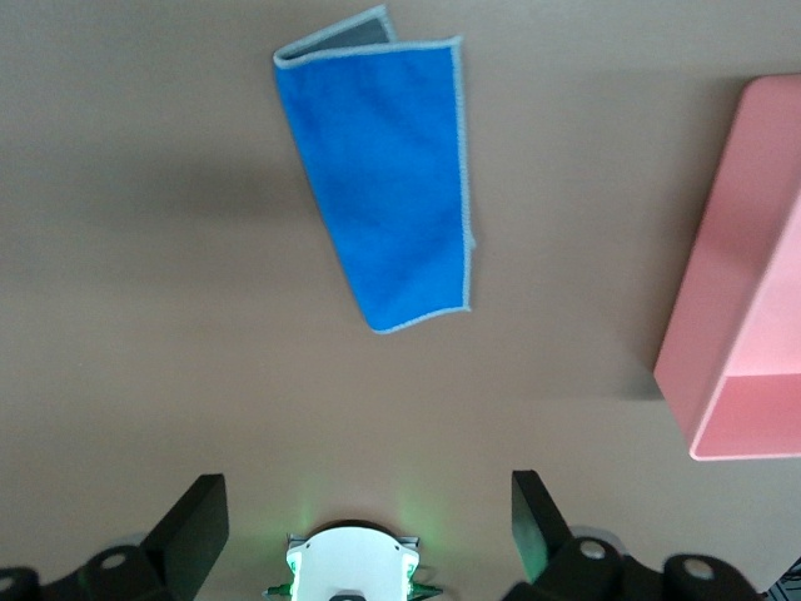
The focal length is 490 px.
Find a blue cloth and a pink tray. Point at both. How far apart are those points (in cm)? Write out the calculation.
Blue cloth: at (373, 105), depth ≈ 36.3 cm
Pink tray: at (730, 276), depth ≈ 37.7 cm
Gap in the image plane ≈ 30.7 cm
Depth gap = 37.7 − 36.3 = 1.4 cm
Distance = √(gap in the image plane² + depth gap²) = √(30.7² + 1.4²) = 30.7 cm
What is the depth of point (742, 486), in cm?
63.0
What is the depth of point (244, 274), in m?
0.444
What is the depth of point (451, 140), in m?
0.378
